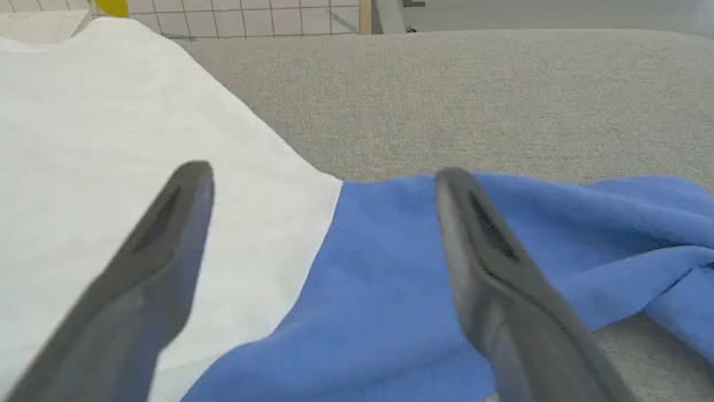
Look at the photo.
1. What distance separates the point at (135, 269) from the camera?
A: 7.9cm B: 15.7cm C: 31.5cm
A
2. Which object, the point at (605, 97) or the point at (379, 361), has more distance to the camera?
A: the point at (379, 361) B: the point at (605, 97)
B
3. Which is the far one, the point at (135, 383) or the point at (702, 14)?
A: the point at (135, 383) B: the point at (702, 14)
B
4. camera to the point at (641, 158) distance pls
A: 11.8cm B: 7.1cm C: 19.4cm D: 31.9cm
D
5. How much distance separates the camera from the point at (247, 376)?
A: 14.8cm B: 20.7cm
B
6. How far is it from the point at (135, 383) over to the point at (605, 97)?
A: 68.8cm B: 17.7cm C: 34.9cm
C
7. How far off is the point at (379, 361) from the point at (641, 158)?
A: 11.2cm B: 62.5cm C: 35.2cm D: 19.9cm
D
